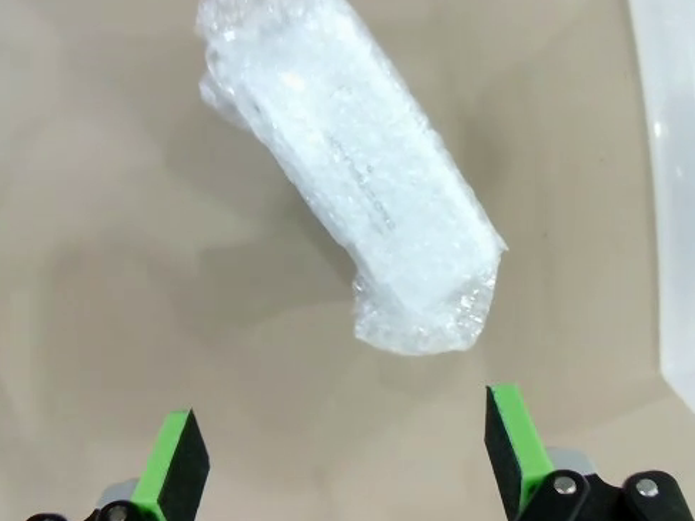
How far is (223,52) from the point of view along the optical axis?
0.596ft

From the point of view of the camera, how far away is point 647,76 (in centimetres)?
26.8

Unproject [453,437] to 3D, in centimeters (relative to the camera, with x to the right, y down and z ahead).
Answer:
(6.9, 11.4, 31.8)

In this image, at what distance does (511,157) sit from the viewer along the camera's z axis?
11.06 inches

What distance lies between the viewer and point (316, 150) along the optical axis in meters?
0.193

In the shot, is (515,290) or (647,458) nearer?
(515,290)

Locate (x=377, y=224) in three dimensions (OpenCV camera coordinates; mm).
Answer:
(12, -14, 202)

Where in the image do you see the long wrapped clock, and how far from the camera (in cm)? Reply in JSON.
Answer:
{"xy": [351, 184], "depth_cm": 19.7}

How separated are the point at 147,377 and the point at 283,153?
172mm

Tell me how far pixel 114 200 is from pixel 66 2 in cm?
12.0

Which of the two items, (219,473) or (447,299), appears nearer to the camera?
(447,299)

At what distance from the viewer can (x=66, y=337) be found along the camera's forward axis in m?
0.278

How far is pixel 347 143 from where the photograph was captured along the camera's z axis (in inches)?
7.62

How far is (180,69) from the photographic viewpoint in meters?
0.253

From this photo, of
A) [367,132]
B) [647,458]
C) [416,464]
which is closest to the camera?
[367,132]

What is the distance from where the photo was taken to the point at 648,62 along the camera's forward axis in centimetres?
26.0

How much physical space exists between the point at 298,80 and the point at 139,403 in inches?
8.55

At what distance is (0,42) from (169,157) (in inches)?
5.20
